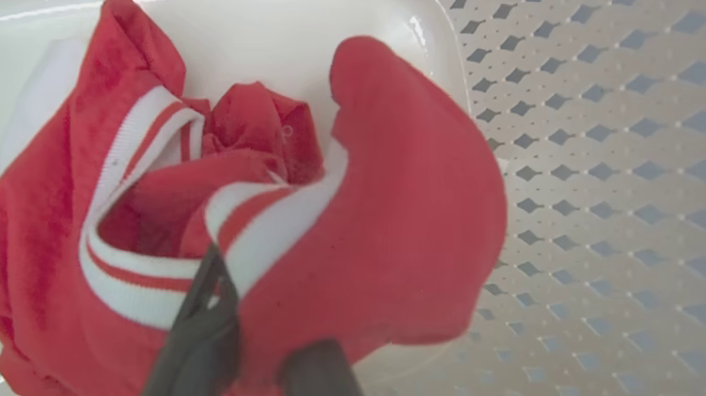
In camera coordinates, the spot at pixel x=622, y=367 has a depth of 16.1 cm.
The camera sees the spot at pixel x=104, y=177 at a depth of 14.8 cm.
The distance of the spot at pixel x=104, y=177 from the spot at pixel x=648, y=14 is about 16.7 cm.
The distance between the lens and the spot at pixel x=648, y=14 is 14.8 cm.
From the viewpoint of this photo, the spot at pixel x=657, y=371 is 15.2 cm away.
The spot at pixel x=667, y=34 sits 14.5 cm from the camera.
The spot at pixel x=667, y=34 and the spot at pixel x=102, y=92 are 17.3 cm apart.
